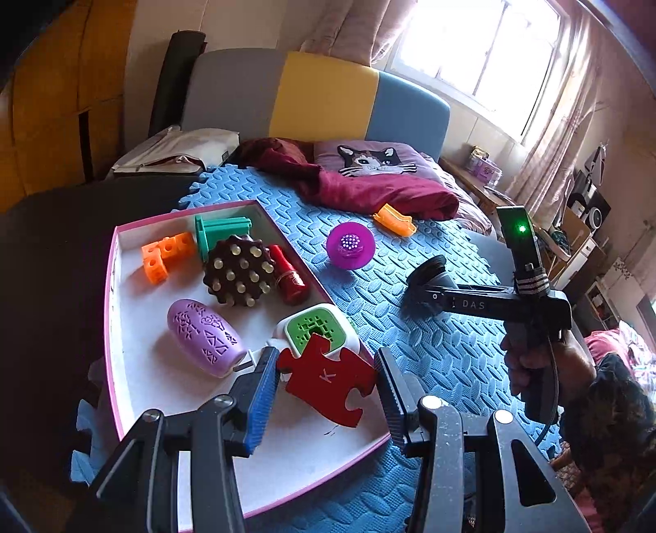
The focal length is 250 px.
The distance from point [271, 251] to the pink-rimmed tray at [112, 311] is 17.0cm.
Between point [476, 215] and point [443, 114], the distance is 59.3cm.
The depth of point [491, 368] is 25.0cm.
Comparing the pink-rimmed tray at [112, 311] with point [271, 251], the nearer to the camera is the pink-rimmed tray at [112, 311].
The estimated depth of point [443, 114] from the camera is 84.4cm.
The range from the camera to point [272, 475] is 13.3cm.
The distance of point [272, 475] from point [372, 440] is about 8.1cm.
Subtracting the depth of point [157, 355] from that of point [476, 215] gives 48.0cm.
